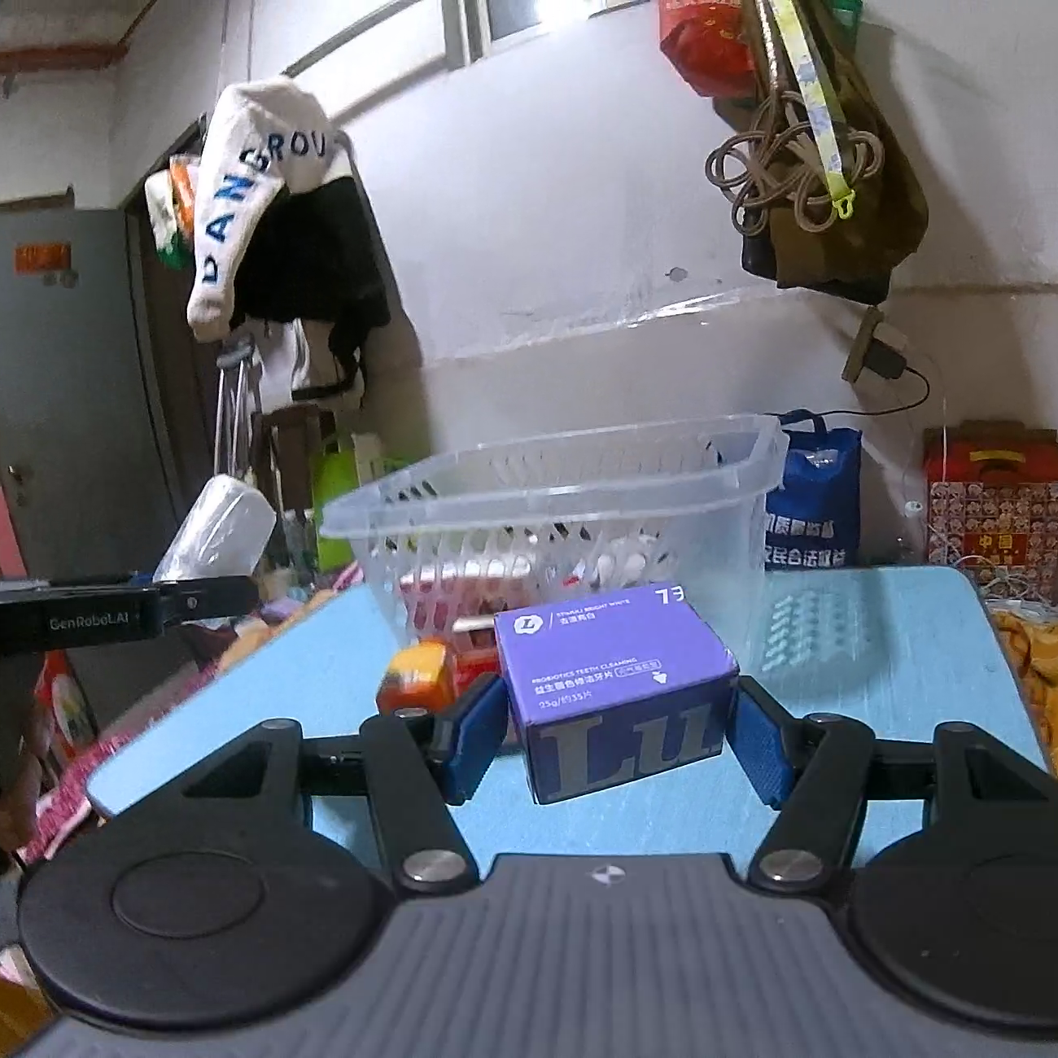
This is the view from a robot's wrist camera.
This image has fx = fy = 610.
Query: For the log: distance between the purple box at column 622, row 684 and the red pack at column 997, row 494?
Result: About 99.5 centimetres apart.
Query: What gripper opening do I need for the purple box?
Result: My estimate is 4.6 centimetres.
Query: Determine whether the purple box or the red pack at column 997, row 494 is closer to the camera.
Result: The purple box, by the look of it.
